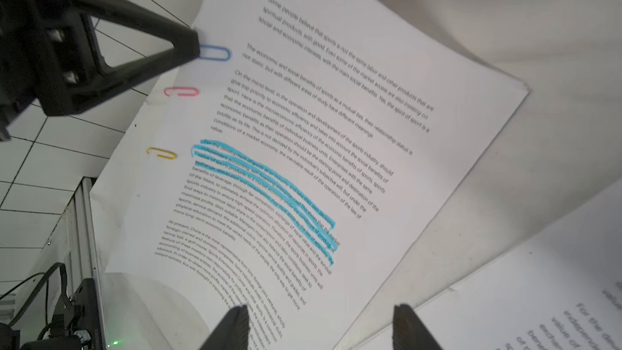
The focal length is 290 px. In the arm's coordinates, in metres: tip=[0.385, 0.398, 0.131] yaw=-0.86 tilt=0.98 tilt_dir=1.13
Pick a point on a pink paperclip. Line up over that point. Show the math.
Pink paperclip: pixel (192, 92)
Spot straight below the gripper: (410, 306)
Gap right in the picture: about -0.116 m
Gap up in the picture: about 0.132 m
Picture right, in the arm's axes = (cos(yaw), sin(yaw)) = (cos(-0.86), sin(-0.86)) = (0.652, -0.758)
Picture up, in the arm's axes = (-sin(yaw), cos(yaw)) = (0.758, 0.652)
Move = gap right * picture right + gap up * picture up = -0.116 * (0.652, -0.758) + 0.132 * (0.758, 0.652) = (0.024, 0.174) m
Target = tip + move = (0.385, 0.398) + (0.024, 0.174) = (0.409, 0.572) m
Distance to move = sqrt(0.024^2 + 0.174^2) = 0.176 m
Already lined up (within 0.02 m)? 0.176 >= 0.02, so no
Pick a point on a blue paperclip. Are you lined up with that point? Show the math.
Blue paperclip: pixel (215, 47)
Spot straight below the gripper: (410, 306)
Gap right in the picture: about -0.086 m
Gap up in the picture: about 0.150 m
Picture right, in the arm's axes = (cos(yaw), sin(yaw)) = (cos(-0.86), sin(-0.86)) = (0.652, -0.758)
Picture up, in the arm's axes = (-sin(yaw), cos(yaw)) = (0.758, 0.652)
Move = gap right * picture right + gap up * picture up = -0.086 * (0.652, -0.758) + 0.150 * (0.758, 0.652) = (0.058, 0.163) m
Target = tip + move = (0.385, 0.398) + (0.058, 0.163) = (0.443, 0.561) m
Distance to move = sqrt(0.058^2 + 0.163^2) = 0.173 m
Lined up (within 0.02 m)? 0.173 >= 0.02, so no
